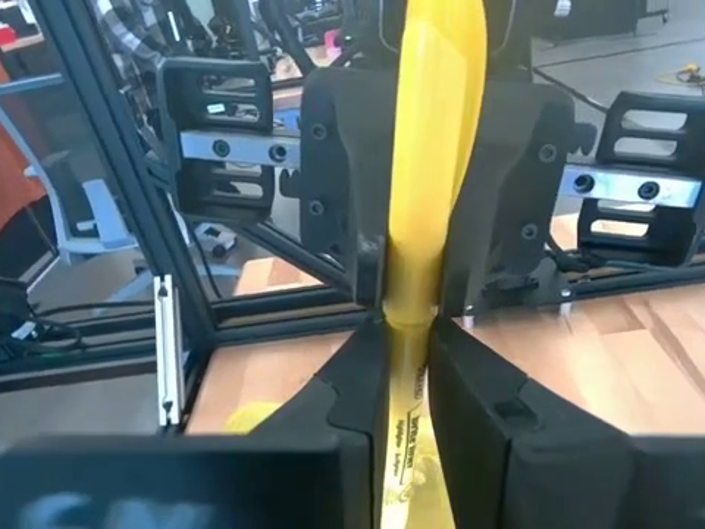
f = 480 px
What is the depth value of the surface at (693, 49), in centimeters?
Somewhere near 372.1 centimeters.

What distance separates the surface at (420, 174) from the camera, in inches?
Maybe 3.5 inches.

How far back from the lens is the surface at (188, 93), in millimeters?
160 millimeters.

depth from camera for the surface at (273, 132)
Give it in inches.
It's 6.6 inches away.

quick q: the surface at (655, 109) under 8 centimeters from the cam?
no

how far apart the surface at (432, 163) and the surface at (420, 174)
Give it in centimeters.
0.3 centimeters or so.

